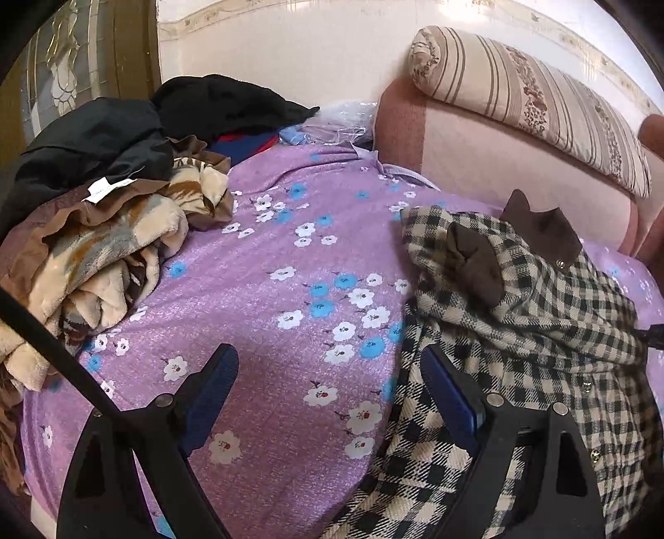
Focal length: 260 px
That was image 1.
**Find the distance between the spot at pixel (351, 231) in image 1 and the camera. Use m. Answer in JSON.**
{"result_m": 0.312}

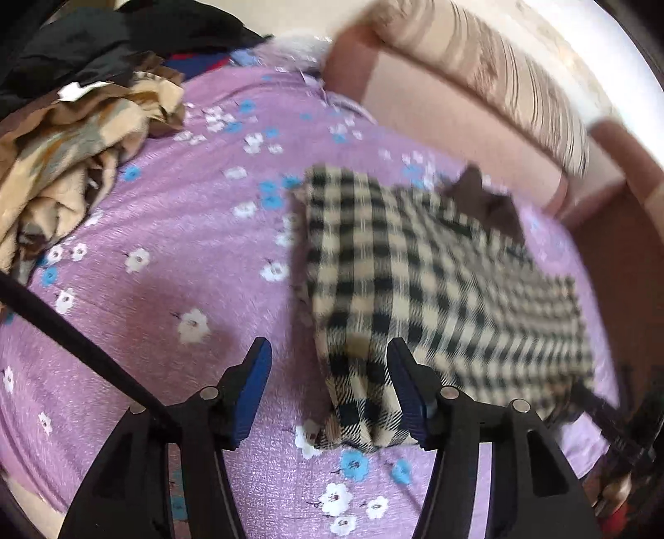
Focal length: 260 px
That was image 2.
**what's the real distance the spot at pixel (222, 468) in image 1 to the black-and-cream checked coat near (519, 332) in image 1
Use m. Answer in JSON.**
{"result_m": 0.248}

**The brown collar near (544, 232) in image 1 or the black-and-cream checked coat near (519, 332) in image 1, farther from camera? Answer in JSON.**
{"result": "brown collar"}

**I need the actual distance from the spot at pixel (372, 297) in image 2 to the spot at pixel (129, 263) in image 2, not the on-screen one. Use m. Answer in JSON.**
{"result_m": 0.195}

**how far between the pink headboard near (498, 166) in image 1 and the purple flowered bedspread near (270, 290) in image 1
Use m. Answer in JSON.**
{"result_m": 0.476}

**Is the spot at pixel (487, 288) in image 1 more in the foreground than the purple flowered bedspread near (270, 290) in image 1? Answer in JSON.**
{"result": true}

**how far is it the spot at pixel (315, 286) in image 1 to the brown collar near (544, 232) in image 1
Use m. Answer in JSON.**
{"result_m": 0.373}

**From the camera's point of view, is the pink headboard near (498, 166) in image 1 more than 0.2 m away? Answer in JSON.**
{"result": true}

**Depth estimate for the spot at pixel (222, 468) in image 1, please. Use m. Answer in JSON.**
{"result_m": 0.122}

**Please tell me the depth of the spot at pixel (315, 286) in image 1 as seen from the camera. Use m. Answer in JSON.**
{"result_m": 0.244}

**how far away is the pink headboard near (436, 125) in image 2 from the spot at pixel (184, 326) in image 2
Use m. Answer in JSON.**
{"result_m": 0.583}

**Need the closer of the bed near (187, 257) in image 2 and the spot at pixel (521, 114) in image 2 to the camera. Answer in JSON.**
{"result": "bed near (187, 257) in image 2"}

